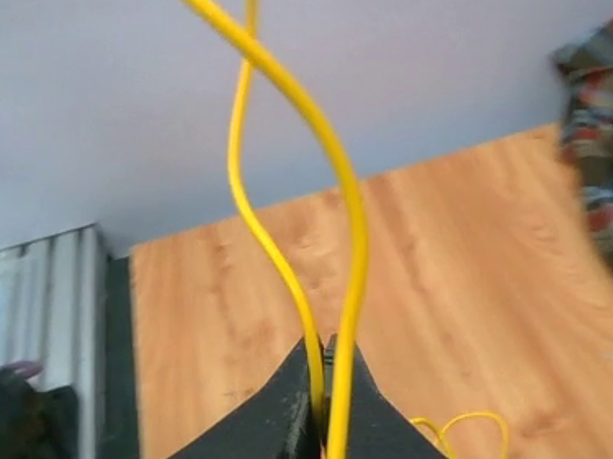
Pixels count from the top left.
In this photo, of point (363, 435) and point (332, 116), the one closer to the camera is point (363, 435).
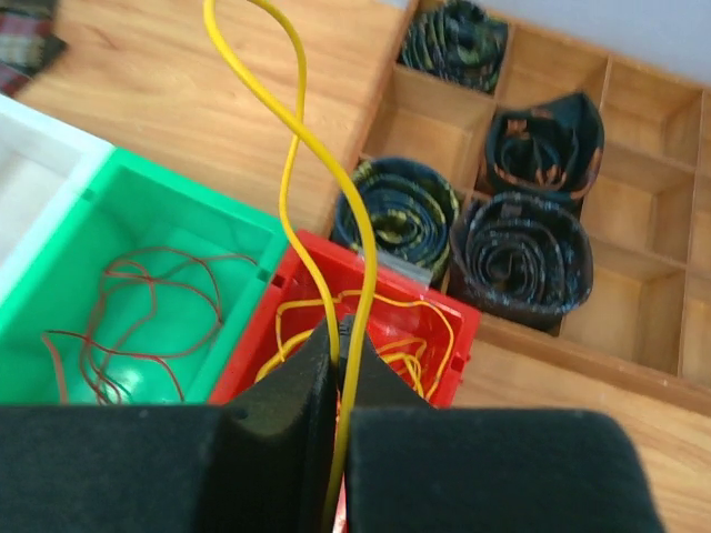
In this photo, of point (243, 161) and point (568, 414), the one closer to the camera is point (568, 414).
